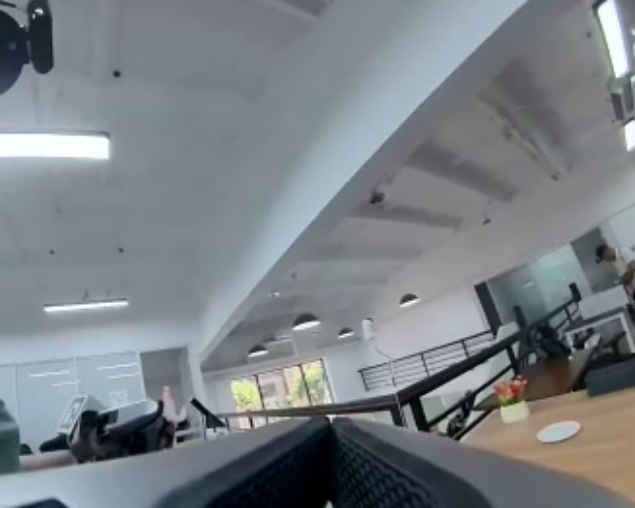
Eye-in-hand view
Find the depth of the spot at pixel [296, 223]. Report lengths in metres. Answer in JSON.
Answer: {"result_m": 2.08}
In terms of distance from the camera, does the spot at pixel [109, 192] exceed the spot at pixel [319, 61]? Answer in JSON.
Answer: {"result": true}
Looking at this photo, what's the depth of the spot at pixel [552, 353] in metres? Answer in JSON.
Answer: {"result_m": 1.98}
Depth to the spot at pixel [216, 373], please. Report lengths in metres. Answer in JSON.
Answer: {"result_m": 6.89}
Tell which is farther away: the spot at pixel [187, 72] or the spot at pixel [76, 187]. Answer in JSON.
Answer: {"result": "spot at pixel [76, 187]"}
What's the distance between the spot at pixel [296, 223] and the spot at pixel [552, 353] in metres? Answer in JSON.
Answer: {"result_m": 2.41}
